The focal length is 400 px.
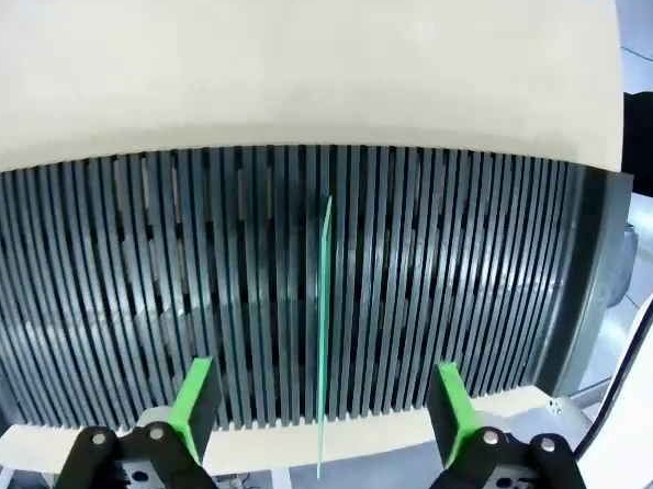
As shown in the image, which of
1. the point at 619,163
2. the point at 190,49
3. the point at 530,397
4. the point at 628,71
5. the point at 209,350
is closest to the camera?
the point at 190,49

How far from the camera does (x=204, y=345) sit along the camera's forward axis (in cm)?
21.2

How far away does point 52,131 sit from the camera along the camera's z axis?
18.0cm

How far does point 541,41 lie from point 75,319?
13.67 inches

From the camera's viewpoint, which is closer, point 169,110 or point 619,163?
point 169,110

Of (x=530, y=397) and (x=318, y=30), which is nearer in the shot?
(x=318, y=30)

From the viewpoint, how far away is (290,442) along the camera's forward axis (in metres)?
0.273

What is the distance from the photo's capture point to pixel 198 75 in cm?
18.9

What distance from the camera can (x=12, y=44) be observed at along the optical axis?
0.156 metres

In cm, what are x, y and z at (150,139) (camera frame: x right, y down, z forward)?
(-9.6, -5.8, 19.5)

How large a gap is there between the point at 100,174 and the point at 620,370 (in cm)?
53.0

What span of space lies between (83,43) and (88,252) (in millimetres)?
119

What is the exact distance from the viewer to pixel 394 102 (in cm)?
21.4

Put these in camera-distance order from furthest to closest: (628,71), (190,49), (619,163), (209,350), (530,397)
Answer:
(628,71) → (530,397) → (619,163) → (209,350) → (190,49)

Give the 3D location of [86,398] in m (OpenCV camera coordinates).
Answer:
(-0.157, 0.099, 0.208)

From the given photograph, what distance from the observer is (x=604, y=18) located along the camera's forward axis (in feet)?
0.711

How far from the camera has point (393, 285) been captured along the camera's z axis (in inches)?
8.77

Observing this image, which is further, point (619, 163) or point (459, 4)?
point (619, 163)

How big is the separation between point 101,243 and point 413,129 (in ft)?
0.609

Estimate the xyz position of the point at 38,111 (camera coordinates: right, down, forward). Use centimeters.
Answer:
(-16.5, -7.9, 17.4)

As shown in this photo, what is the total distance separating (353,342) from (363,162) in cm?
10.8

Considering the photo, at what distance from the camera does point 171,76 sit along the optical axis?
0.187 meters

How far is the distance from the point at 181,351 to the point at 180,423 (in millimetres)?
125
